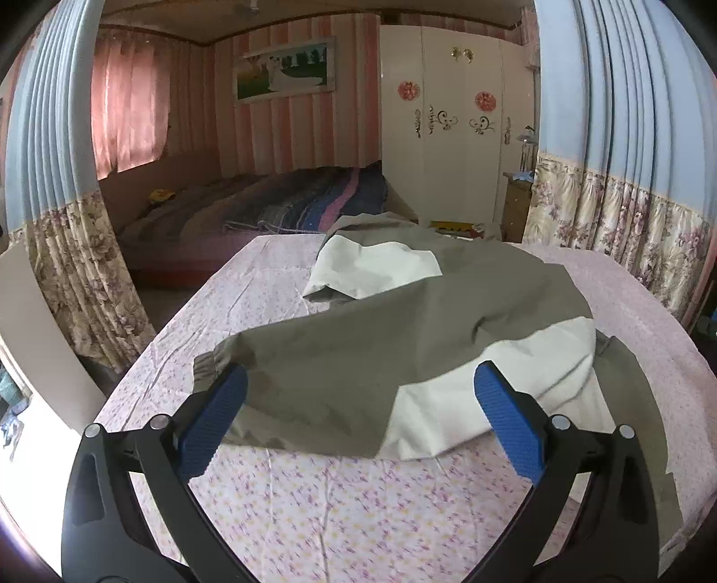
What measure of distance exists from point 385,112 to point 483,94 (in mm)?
1009

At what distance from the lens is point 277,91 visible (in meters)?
2.620

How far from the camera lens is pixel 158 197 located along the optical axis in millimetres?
2011

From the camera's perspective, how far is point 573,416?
16.7 cm

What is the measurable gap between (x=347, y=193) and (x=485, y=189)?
154.5 cm

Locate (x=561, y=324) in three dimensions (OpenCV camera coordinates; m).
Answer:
(0.196, 0.036, 0.214)

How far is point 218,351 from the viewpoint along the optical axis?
24.5 centimetres

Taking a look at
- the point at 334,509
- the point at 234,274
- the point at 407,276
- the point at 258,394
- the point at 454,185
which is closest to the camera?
the point at 334,509

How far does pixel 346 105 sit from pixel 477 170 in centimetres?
165.0

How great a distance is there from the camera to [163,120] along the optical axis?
6.511 feet

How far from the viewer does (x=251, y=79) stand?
8.273ft

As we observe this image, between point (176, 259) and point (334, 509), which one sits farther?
point (176, 259)

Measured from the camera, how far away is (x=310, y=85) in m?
2.577

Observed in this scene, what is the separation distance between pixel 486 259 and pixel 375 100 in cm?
308.5

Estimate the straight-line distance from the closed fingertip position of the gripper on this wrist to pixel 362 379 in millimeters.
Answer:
135

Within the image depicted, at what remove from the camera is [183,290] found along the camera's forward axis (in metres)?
1.752

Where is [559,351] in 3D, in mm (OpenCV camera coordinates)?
(174, 56, 191)

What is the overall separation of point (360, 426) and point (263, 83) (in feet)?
12.122

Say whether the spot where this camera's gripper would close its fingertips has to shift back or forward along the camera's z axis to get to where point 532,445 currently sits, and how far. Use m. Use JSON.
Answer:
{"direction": "back", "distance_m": 0.072}

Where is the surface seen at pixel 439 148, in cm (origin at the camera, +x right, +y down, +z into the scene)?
(77.7, -133.6, 235.9)

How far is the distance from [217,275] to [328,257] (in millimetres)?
270

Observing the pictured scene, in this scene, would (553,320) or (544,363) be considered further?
(553,320)

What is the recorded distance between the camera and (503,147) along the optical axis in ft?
7.364

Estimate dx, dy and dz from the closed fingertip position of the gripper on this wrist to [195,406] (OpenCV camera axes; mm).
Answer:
(-51, 3, -60)

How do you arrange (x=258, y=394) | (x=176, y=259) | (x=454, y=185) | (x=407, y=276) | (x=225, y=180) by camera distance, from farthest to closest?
1. (x=225, y=180)
2. (x=454, y=185)
3. (x=176, y=259)
4. (x=407, y=276)
5. (x=258, y=394)

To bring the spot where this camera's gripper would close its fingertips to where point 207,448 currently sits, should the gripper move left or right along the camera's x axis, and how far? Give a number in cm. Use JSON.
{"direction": "left", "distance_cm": 4.8}

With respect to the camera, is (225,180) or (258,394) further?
(225,180)
